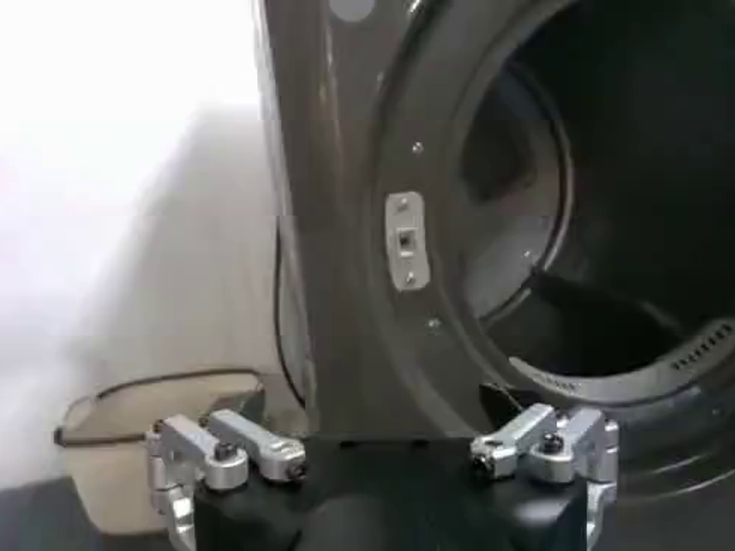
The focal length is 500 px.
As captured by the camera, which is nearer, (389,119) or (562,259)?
(389,119)

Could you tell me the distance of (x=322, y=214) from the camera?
0.468 metres

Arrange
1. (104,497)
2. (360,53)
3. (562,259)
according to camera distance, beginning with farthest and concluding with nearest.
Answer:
(562,259), (104,497), (360,53)

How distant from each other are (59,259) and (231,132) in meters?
0.522

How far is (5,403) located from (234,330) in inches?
23.22

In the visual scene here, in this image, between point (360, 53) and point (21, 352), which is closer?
point (360, 53)

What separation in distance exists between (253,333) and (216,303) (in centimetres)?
12.8

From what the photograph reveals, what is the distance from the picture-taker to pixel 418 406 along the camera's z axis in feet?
1.494

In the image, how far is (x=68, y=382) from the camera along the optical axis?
1.228m

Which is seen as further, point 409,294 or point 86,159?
point 86,159

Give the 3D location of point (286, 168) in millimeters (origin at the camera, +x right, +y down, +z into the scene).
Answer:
(-79, -104, 479)

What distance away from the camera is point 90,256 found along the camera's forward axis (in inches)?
46.92

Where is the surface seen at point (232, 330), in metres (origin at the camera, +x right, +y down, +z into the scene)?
(-0.360, 0.146, 1.308)

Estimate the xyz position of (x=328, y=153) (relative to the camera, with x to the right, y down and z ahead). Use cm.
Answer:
(-3.6, -11.0, 44.8)

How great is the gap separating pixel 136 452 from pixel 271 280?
0.550 meters

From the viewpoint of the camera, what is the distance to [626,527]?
523mm

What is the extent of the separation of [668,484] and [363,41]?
554mm

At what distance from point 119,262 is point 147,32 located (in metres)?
0.551

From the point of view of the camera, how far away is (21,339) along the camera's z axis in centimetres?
118.3

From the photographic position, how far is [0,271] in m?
1.145

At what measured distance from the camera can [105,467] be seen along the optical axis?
37.09 inches

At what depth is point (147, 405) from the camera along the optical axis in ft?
3.637

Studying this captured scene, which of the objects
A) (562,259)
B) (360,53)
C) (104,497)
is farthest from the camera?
(562,259)
